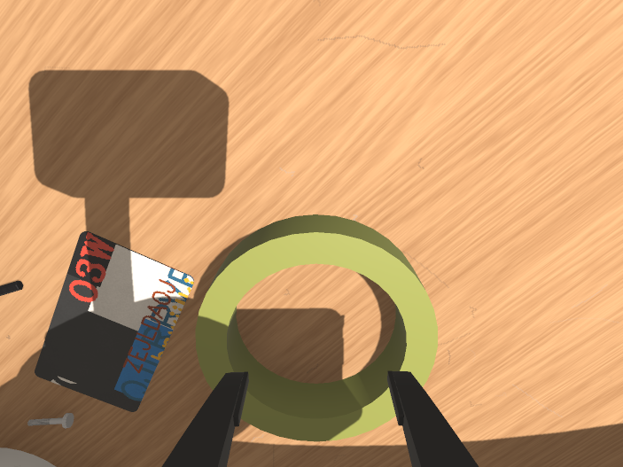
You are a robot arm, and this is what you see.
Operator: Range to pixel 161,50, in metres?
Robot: The depth is 0.162 metres.
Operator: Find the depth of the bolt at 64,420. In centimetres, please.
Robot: Close to 21.3 centimetres.
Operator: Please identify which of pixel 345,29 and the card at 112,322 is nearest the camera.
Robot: The closer one is pixel 345,29.
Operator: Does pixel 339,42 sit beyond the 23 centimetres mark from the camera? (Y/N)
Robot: N
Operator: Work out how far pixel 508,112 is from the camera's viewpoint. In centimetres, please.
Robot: About 17.0 centimetres from the camera.
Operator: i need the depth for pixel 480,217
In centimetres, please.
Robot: I'd estimate 18.4 centimetres.
